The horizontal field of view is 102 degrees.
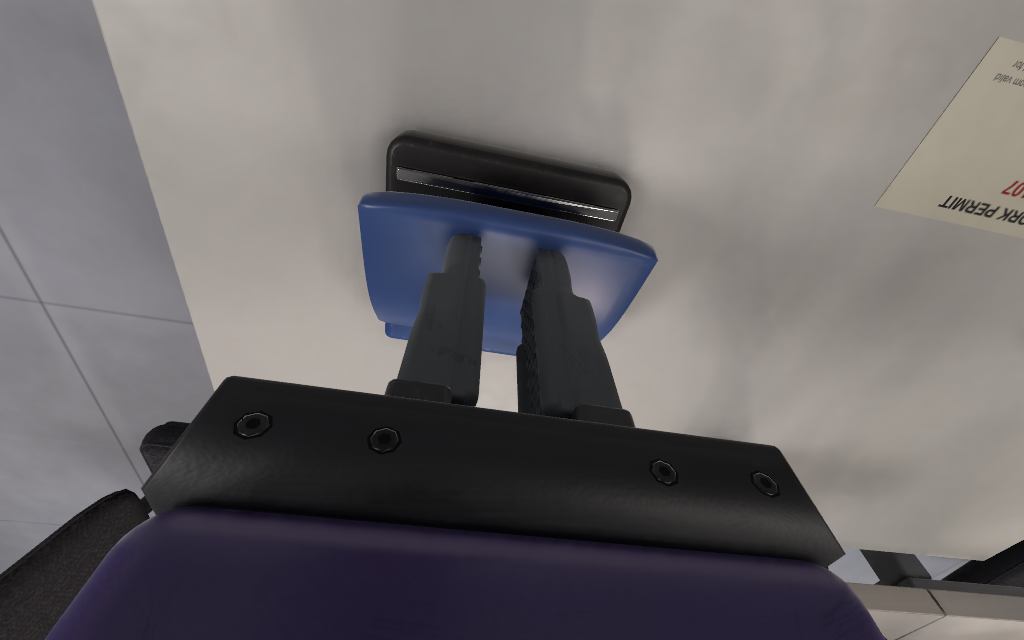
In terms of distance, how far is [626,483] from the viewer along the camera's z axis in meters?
0.06

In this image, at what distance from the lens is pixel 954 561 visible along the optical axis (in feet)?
6.52

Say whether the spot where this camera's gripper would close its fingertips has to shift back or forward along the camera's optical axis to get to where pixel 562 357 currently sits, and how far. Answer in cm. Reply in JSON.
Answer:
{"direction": "back", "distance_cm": 5.3}

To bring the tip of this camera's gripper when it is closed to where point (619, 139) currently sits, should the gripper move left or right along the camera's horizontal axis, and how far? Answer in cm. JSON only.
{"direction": "right", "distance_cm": 5.4}

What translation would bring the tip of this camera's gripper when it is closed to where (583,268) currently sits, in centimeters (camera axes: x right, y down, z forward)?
(3.0, -0.3, 0.1)

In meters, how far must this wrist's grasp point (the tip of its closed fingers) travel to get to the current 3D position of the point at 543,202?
0.06

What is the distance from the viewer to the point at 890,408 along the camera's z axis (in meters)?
0.31

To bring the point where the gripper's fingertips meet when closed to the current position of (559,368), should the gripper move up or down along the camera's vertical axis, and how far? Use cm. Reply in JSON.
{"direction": "down", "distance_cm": 2.8}

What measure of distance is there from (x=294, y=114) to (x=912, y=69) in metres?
0.27

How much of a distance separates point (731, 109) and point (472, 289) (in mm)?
158

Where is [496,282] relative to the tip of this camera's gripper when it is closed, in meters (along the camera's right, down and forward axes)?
(-0.002, 0.002, 0.009)

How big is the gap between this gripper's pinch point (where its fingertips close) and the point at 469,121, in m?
0.08

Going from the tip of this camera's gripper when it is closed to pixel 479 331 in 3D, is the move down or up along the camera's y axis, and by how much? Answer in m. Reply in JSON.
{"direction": "down", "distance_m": 0.019}

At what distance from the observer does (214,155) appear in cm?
19.7

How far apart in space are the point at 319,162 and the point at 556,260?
13.5 cm

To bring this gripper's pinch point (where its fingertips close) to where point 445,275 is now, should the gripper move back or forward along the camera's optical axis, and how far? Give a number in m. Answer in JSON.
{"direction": "back", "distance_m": 0.036}

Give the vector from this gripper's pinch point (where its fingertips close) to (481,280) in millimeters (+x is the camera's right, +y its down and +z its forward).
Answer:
(-5, 5, -32)

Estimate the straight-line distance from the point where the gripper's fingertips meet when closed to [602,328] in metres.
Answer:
0.06

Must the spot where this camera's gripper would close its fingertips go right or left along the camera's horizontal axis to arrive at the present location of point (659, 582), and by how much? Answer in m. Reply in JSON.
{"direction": "right", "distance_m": 0.022}

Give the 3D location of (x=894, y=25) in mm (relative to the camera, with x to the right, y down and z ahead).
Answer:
(156, -120, 170)
